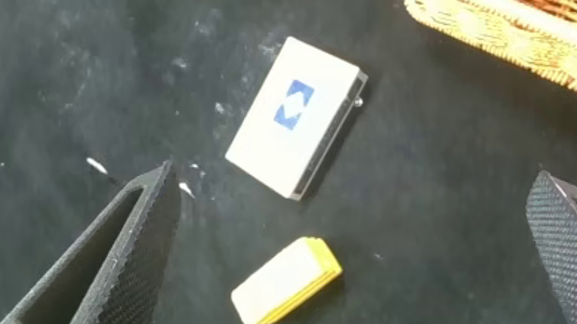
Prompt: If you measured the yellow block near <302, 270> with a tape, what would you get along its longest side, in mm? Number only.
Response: 71

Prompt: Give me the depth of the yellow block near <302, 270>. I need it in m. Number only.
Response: 0.298

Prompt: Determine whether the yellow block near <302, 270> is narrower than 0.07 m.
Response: yep

